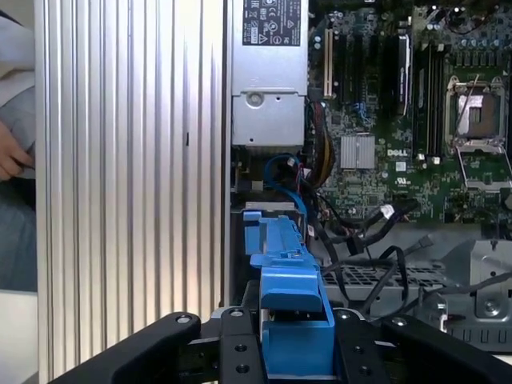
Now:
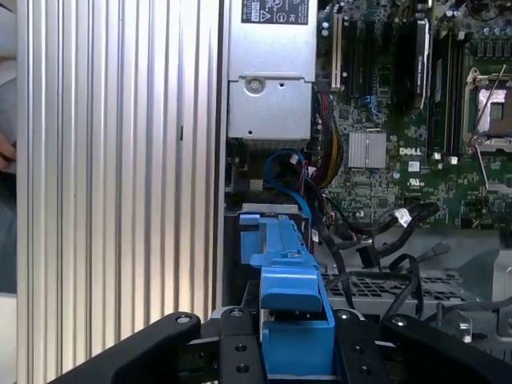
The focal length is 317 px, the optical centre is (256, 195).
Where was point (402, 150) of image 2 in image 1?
[389, 151]
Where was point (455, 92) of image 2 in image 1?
[437, 98]
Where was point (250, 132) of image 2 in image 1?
[251, 140]
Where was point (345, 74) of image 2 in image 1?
[336, 84]
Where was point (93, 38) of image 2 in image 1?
[104, 52]
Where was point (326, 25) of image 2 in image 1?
[318, 39]
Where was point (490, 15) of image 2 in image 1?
[467, 28]
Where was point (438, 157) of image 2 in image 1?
[422, 157]
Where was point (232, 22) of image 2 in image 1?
[234, 44]
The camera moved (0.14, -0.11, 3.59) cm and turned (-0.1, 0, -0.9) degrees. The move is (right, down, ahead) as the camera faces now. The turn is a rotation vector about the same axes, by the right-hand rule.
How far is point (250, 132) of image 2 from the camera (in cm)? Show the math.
In image 1: (251, 140)
Lens distortion: small
Without the rotation = (251, 140) rotated by (0.1, 0, 0.9) degrees = (252, 139)
Shift in y = 139 − 132 = 7 px, too small to triangulate
Estimated depth ≈ 23.9 cm
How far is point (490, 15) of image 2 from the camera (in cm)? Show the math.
In image 1: (467, 28)
Lens distortion: small
Without the rotation = (467, 28) rotated by (0.1, 0, 0.9) degrees = (470, 31)
Shift in x = 470 − 490 = -20 px
Pixels from centre = 470 − 256 = 214 px
Depth = (focal length × move right − pixels from centre × move ahead) / shift = (317 × 0.14 − 214 × 3.59) / (-20) = (44.38 − 768.26) / (-20) = -723.88 / (-20) = 36.2 cm
